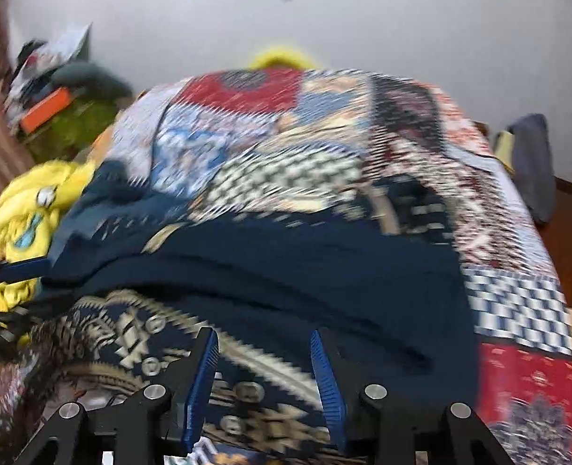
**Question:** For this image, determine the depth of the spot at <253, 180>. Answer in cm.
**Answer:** 37.7 cm

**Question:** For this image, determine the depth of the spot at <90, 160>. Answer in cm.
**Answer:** 48.6 cm

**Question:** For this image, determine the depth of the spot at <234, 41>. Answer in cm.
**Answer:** 110.3 cm

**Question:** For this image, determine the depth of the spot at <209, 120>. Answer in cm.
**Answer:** 49.7 cm

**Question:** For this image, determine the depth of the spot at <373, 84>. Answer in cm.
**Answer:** 49.5 cm

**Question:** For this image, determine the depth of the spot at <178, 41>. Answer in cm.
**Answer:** 111.4 cm

